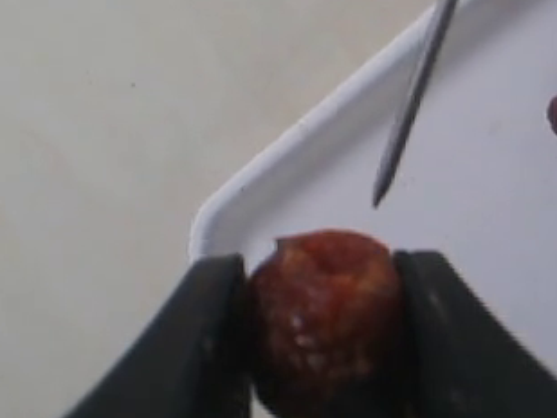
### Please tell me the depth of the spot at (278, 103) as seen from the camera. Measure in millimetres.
approximately 319 millimetres

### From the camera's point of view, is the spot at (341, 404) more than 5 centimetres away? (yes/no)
yes

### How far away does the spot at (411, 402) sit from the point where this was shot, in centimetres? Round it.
approximately 11 centimetres

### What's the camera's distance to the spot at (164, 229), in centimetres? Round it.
approximately 36 centimetres

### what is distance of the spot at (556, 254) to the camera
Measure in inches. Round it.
approximately 11 inches

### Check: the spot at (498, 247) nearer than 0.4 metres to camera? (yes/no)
yes

